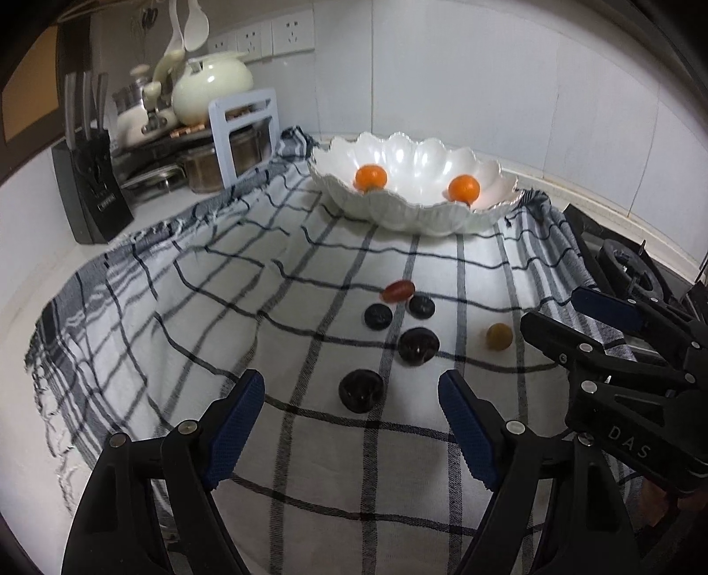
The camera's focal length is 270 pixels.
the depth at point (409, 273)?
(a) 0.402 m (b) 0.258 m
b
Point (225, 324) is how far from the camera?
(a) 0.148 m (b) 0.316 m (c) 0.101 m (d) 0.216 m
d
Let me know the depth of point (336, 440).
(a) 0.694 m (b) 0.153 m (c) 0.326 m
b
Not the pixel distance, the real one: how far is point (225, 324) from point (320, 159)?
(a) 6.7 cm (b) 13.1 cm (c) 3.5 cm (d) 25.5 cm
d
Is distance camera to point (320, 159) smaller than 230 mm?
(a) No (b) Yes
a
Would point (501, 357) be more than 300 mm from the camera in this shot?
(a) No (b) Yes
a
